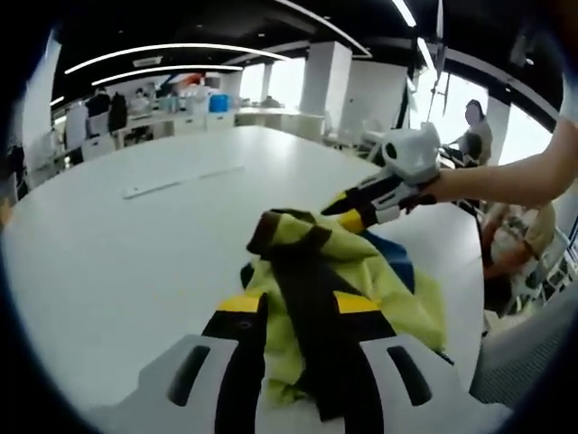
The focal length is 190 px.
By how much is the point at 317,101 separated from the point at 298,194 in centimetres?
399.1

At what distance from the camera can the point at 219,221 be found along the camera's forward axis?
0.26 metres

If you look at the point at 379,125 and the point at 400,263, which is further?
the point at 379,125

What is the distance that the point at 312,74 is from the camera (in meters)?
3.37

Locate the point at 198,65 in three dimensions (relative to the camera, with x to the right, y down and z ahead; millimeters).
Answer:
(-3004, -4498, 3939)

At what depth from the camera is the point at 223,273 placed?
0.611ft

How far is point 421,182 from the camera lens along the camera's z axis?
23.9cm

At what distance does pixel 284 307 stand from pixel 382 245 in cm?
17.8

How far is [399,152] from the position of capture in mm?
239

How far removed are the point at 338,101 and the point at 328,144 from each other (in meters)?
1.34

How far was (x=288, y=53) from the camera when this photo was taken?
3965 mm

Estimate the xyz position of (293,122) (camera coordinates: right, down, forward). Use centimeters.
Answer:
(-6.2, -150.0, 292.4)

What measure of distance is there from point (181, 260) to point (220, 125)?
232.8 centimetres

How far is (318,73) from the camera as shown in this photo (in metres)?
3.28

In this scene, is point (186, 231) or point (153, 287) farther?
point (186, 231)

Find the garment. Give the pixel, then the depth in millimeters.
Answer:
(361, 271), 167 millimeters

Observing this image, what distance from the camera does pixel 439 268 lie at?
22.6 cm

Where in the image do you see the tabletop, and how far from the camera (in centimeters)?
(135,262), 16.4 centimeters

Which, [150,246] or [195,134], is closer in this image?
[150,246]
